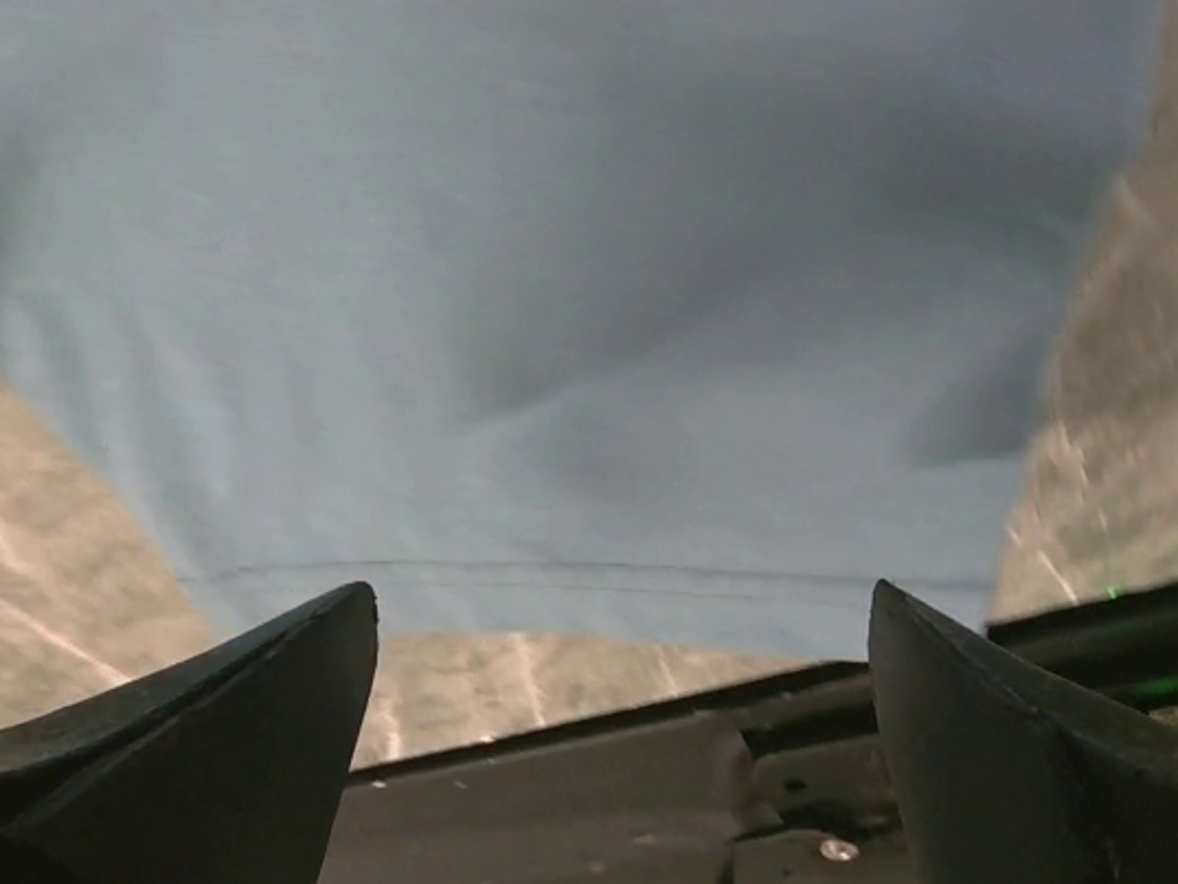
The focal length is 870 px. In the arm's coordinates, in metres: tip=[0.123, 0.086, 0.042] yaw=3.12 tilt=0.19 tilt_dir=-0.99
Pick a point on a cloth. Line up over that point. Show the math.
Cloth: pixel (595, 306)
Spot straight below the gripper: (644, 471)
Error right in the picture ≈ -0.008 m
Error up in the picture ≈ 0.037 m
Picture right, in the arm's axes = (cos(yaw), sin(yaw)) = (cos(3.12), sin(3.12)) = (-1.000, 0.022)
Picture up, in the arm's axes = (-sin(yaw), cos(yaw)) = (-0.022, -1.000)
Move = error right * picture right + error up * picture up = -0.008 * (-1.000, 0.022) + 0.037 * (-0.022, -1.000) = (0.007, -0.037) m
Target = tip + move = (0.123, 0.086) + (0.007, -0.037) = (0.130, 0.049) m
Length of the move = sqrt(0.007^2 + (-0.037)^2) = 0.038 m
Lined up already (within 0.02 m)? 0.038 >= 0.02, so no
